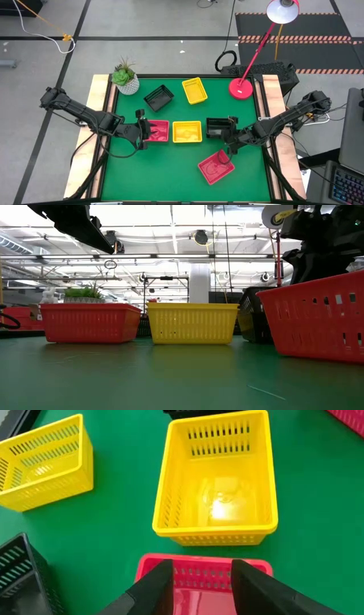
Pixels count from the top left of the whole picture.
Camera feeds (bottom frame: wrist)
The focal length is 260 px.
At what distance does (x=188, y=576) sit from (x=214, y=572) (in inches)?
1.07

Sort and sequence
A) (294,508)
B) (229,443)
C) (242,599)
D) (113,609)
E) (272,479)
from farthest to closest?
(229,443), (294,508), (272,479), (242,599), (113,609)

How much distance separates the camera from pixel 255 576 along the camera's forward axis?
0.09 meters

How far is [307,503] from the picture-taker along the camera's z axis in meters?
0.30

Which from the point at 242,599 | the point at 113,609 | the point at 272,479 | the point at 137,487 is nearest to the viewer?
the point at 113,609

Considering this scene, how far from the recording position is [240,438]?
12.95 inches

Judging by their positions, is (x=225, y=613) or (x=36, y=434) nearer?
(x=225, y=613)

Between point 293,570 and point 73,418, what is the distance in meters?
0.36

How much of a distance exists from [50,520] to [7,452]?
142 millimetres

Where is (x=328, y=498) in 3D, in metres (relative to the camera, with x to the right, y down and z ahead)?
(0.169, -0.016, 0.302)

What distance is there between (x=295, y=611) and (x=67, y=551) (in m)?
0.34

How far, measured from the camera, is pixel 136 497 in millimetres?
365

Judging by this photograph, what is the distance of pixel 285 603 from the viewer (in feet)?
0.21

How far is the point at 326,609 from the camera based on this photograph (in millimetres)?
63

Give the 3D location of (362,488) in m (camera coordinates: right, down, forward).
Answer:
(0.206, -0.028, 0.299)

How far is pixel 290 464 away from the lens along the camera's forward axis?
13.30 inches

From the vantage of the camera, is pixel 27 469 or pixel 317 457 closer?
pixel 317 457

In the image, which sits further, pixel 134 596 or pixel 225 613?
pixel 225 613

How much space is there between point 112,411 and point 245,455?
27.6 centimetres

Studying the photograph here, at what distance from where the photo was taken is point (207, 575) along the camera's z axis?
248 mm

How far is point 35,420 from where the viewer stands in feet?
1.74

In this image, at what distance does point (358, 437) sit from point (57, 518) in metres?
0.42

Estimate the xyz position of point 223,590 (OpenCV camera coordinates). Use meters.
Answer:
(0.043, 0.081, 0.264)
